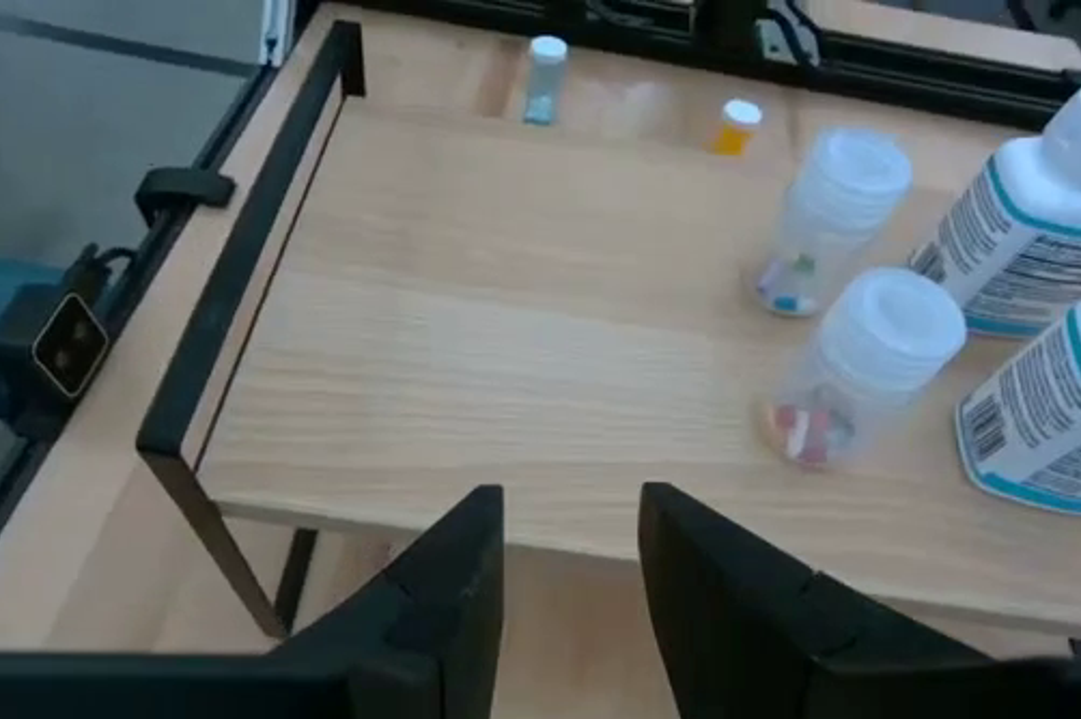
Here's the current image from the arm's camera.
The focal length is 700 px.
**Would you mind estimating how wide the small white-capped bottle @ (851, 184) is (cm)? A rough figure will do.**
Something like 3 cm.

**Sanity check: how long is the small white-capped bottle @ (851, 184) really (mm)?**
Around 65 mm, longest side.

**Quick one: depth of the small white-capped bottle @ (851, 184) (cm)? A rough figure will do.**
Looks like 21 cm.

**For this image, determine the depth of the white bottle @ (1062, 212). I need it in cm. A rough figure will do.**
Approximately 21 cm.

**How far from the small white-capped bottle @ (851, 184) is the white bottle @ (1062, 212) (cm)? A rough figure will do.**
About 7 cm.

